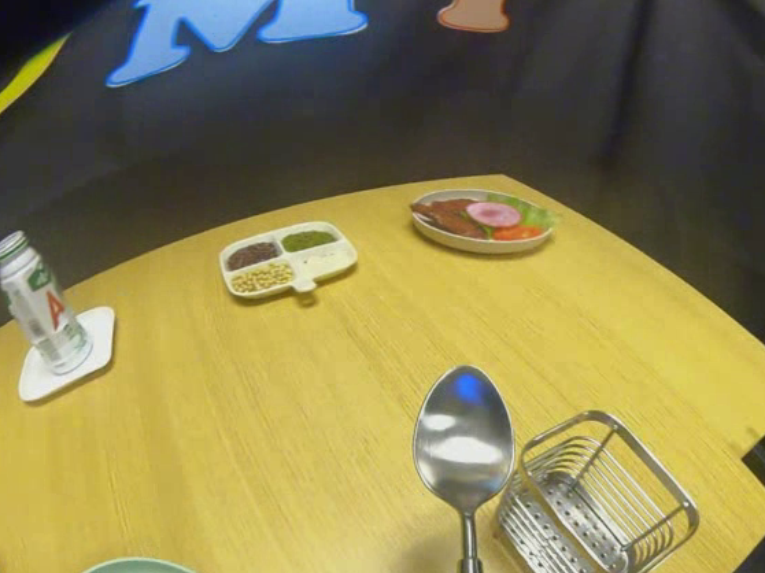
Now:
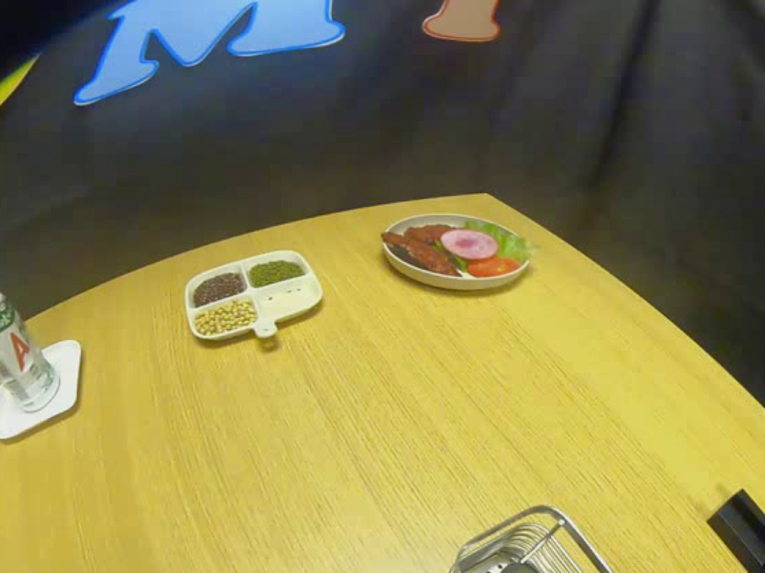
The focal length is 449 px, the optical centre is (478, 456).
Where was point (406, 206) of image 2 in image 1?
[429, 183]
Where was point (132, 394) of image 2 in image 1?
[168, 350]
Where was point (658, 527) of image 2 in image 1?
[697, 462]
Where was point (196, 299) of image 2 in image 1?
[232, 264]
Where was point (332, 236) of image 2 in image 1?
[361, 209]
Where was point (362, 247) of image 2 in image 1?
[391, 218]
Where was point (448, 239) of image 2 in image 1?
[473, 209]
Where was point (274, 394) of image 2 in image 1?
[315, 342]
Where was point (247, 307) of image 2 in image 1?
[284, 269]
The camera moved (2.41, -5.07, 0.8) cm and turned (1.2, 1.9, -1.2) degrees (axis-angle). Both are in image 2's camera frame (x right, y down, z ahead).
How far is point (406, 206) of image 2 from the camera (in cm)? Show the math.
In image 1: (429, 183)
Lens distortion: too large to triangulate
Depth by eye ~ 69.3 cm
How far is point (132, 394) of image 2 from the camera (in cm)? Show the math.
In image 1: (168, 350)
Lens distortion: too large to triangulate
Depth by eye ~ 34.7 cm
